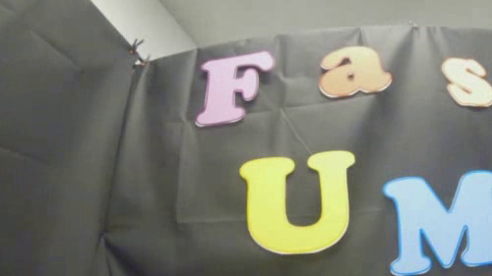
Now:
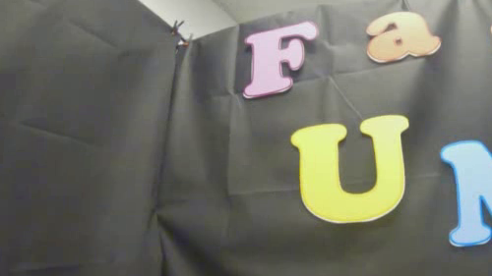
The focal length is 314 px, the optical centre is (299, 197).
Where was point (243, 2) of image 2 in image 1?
[204, 25]
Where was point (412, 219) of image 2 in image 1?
[355, 251]
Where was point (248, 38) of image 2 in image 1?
[205, 65]
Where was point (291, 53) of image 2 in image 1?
[246, 83]
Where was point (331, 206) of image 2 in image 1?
[276, 238]
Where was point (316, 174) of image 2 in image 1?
[263, 206]
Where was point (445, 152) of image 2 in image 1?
[388, 188]
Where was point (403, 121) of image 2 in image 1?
[350, 157]
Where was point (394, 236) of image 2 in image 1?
[337, 266]
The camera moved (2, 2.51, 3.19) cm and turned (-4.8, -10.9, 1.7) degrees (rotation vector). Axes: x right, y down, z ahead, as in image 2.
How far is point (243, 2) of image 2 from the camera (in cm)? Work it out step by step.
Match in image 1: (204, 25)
Lens distortion: too large to triangulate
Estimated depth: about 244.5 cm
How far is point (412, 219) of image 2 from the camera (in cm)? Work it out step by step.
Match in image 1: (355, 251)
Lens distortion: too large to triangulate
Estimated depth: about 81.7 cm
